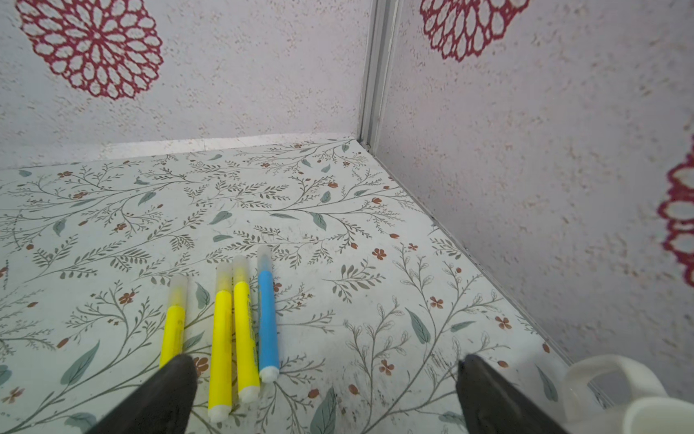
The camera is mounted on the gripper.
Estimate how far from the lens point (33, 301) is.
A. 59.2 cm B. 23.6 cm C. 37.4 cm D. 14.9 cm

B

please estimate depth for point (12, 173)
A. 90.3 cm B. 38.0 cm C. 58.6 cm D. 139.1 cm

B

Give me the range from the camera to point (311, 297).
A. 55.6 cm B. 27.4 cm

B

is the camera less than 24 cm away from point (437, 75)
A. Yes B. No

B

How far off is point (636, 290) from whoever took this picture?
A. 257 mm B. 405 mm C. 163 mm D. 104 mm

A

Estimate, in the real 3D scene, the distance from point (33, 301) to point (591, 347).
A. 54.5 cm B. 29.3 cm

A

